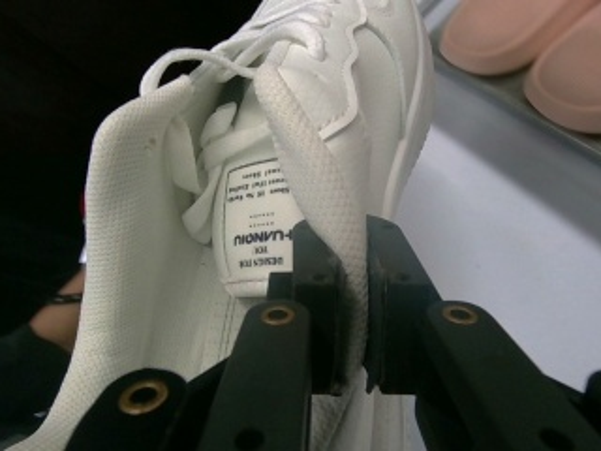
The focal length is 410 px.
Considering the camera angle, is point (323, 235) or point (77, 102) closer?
point (323, 235)

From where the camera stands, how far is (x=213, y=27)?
1.143m

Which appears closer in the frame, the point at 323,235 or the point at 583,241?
the point at 323,235

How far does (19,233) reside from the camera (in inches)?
54.17

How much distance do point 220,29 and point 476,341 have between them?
4.125 ft

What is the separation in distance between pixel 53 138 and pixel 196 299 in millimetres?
1268

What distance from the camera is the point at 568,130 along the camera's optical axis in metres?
0.282

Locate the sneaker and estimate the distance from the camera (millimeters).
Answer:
(305, 141), 92 millimeters

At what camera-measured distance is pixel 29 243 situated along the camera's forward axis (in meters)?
1.417

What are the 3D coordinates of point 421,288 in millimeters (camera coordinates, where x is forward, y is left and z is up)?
(77, -23, -12)

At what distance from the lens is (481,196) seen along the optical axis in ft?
1.001

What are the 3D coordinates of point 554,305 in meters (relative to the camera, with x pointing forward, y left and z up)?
(0.252, -0.160, -0.050)

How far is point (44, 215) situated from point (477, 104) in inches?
56.76

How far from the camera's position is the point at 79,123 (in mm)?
1196

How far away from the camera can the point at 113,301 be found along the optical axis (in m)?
0.121

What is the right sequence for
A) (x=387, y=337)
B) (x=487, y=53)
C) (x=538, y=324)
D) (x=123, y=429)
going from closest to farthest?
1. (x=123, y=429)
2. (x=387, y=337)
3. (x=538, y=324)
4. (x=487, y=53)

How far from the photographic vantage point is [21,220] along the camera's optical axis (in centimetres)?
134.6

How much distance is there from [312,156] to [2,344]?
0.604 meters
